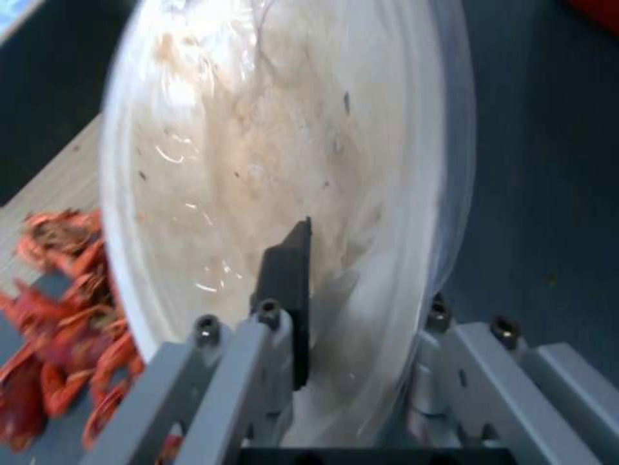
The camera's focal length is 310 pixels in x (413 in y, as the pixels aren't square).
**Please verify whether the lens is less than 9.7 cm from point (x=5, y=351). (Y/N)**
N

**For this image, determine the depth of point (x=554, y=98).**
13.8 cm

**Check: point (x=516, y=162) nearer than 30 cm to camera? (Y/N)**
Y

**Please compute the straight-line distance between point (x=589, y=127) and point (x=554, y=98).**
1.7 cm

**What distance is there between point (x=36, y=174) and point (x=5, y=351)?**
16.9 cm

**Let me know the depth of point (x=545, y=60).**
14.6 cm

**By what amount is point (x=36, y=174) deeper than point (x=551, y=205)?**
21.5 cm

